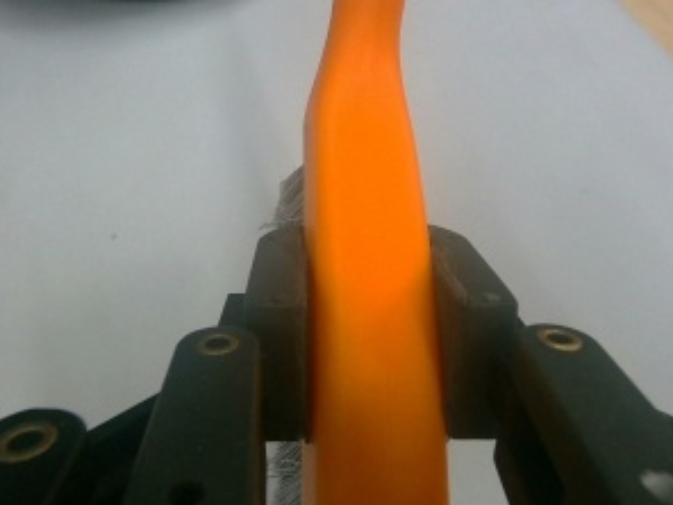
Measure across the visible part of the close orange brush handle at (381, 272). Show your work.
Real size ≈ 2.0 cm
Endpoints: (312, 272), (430, 272)
Apparent size = 430 - 312 = 118 px
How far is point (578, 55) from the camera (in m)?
0.257
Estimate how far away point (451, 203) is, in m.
0.216
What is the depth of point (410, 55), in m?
0.254
